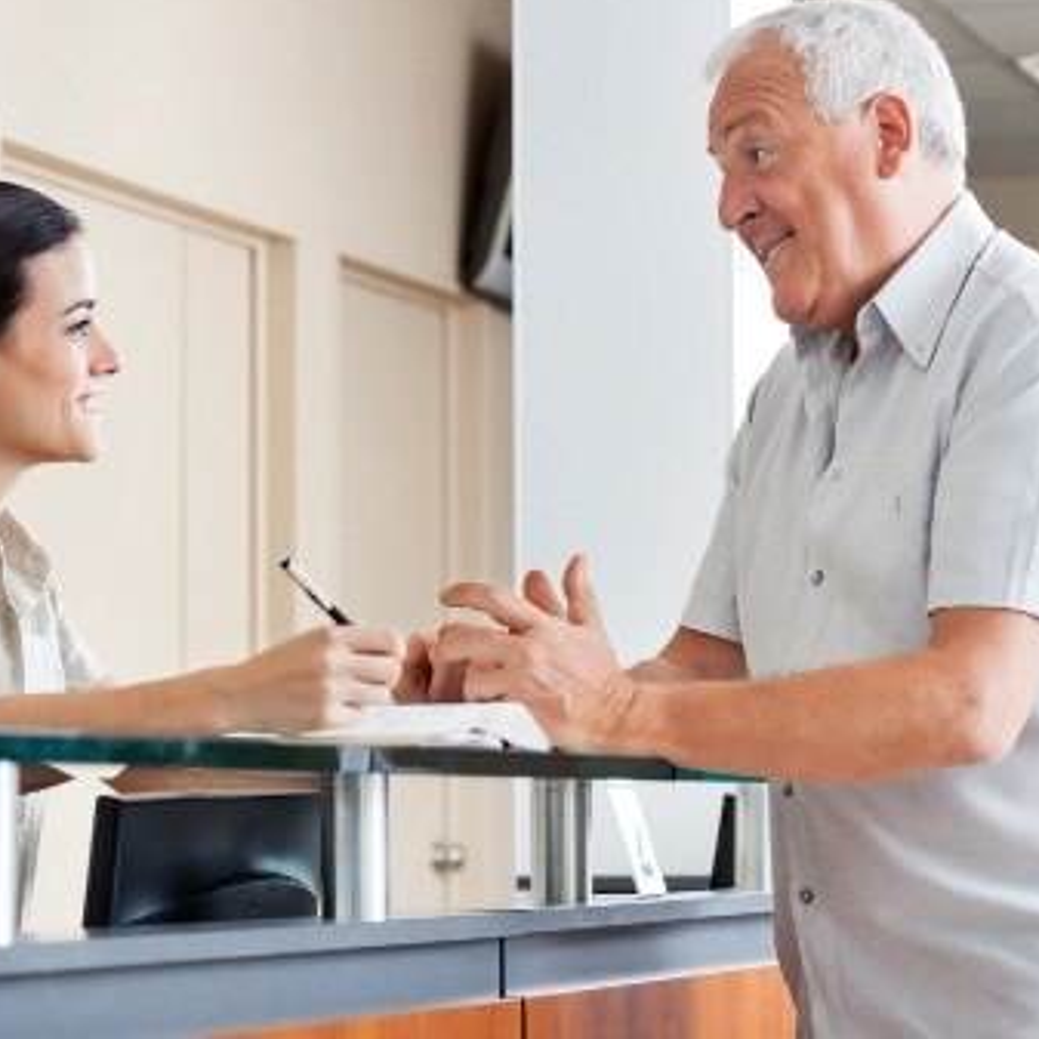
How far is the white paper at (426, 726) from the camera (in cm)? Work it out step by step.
Edges: (303, 736), (550, 745)
Real span ~ 20.2 cm
Span in the image = sqrt((550 - 303)**2 + (745 - 736)**2) = 247 px
Focal length ~ 3150 px
Depth = focal length * real span / span in the image = 3150 * 20.2 / 247 = 257.6 cm
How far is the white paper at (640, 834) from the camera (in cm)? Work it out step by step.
Edges: (619, 783), (653, 897)
Real span ~ 12.2 cm
Span in the image = sqrt((653 - 619)**2 + (897 - 783)**2) = 119 px
Depth = focal length * real span / span in the image = 3150 * 12.2 / 119 = 322.9 cm
